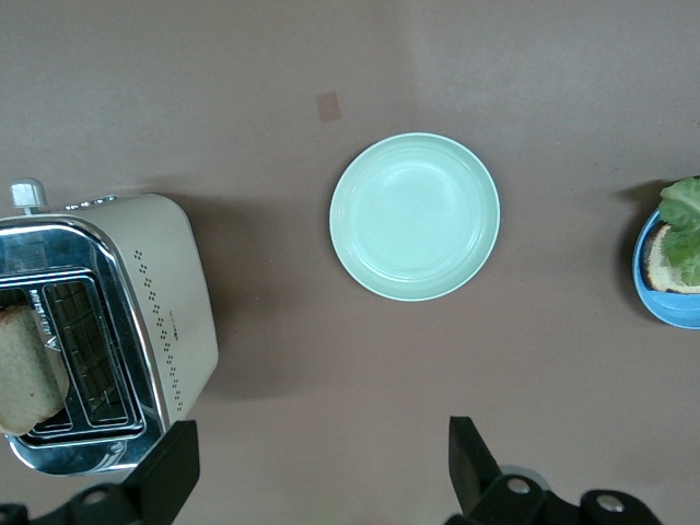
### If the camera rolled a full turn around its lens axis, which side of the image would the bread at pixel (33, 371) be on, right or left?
left

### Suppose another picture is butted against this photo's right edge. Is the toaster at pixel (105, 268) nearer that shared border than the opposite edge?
no

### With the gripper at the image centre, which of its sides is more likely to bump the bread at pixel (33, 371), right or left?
left

